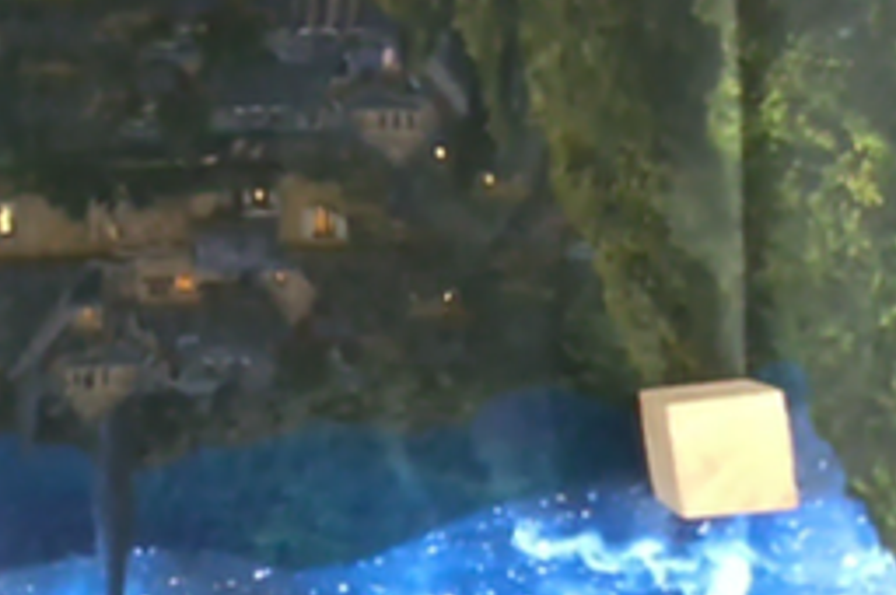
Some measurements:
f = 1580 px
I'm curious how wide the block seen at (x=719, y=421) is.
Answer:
Maybe 3.4 centimeters.
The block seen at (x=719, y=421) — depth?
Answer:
I'd estimate 39.5 centimeters.
